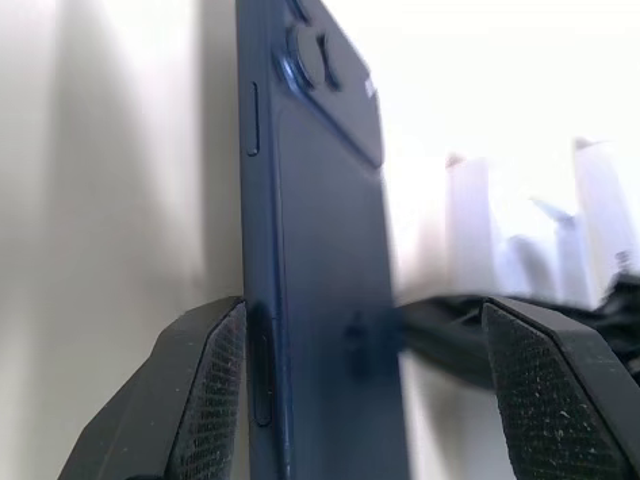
What's the camera's distance to the surface at 98,145?
11.1 cm.

Given the surface at 244,111 and the surface at 403,214, return the one farther from the camera.
The surface at 403,214.

Say the depth of the surface at 83,465.
5.9 cm.

How far does the surface at 130,452 lie from the point of view of this shot?
6.0 cm.

What distance separates the surface at 307,475 from the camera?
10.3 cm.

Give me the direct distance from the surface at 403,214 to the surface at 244,111.
10.4 cm.

How far back from the lens is the surface at 250,375?
10.4 cm.

